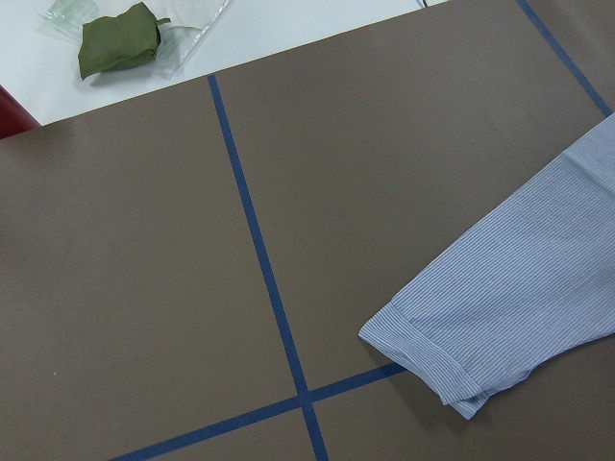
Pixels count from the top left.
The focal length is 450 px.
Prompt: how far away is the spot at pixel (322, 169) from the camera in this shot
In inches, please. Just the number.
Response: 19.2

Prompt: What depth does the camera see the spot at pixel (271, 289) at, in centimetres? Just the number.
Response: 43.7

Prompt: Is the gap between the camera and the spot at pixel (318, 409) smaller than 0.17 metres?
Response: no

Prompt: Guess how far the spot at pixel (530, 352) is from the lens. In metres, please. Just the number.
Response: 0.388

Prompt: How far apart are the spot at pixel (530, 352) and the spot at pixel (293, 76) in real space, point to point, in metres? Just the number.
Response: 0.395

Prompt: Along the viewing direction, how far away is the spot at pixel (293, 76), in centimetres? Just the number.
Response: 54.4

